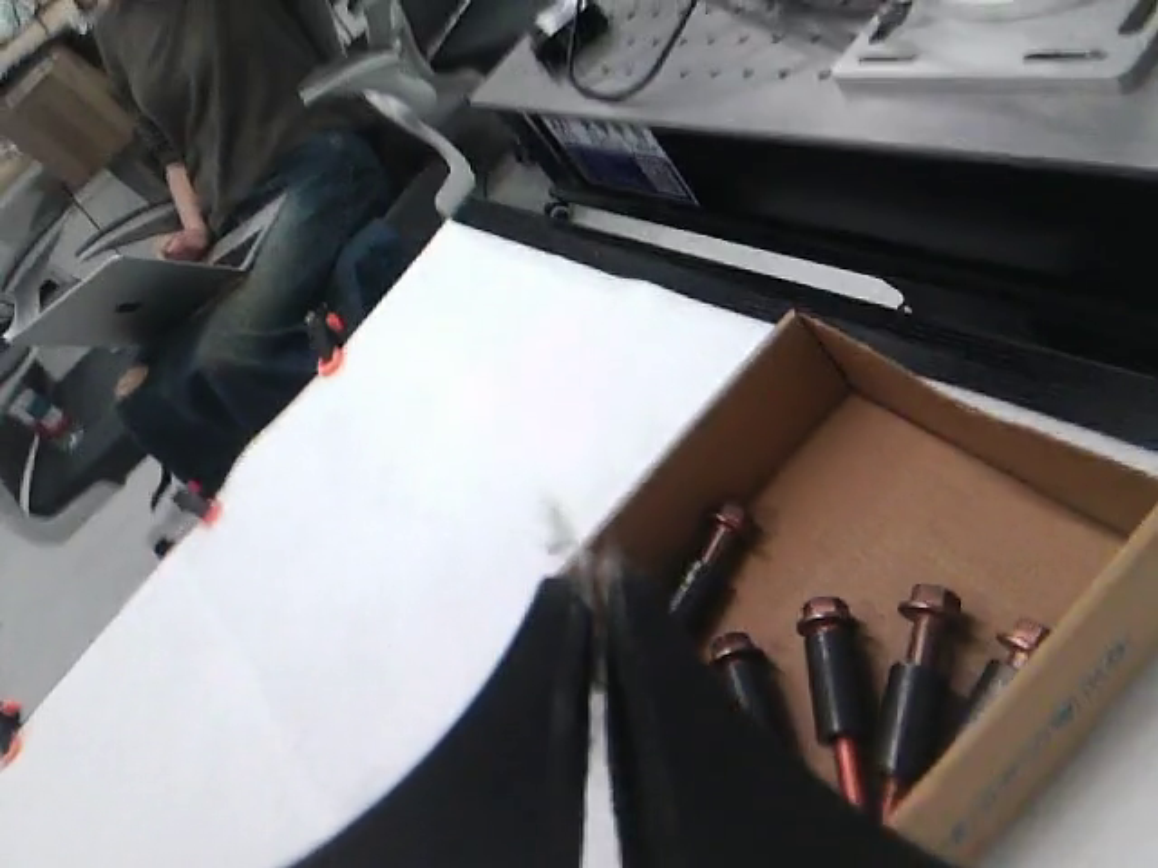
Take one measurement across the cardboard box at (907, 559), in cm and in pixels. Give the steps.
Real size ≈ 15.5 cm
Endpoints: (720, 397), (1094, 720)
Apparent size = sqrt((1094 - 720)^2 + (720 - 397)^2) = 494 px
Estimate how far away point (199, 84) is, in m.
1.583
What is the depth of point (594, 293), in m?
0.508
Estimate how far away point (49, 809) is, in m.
0.519
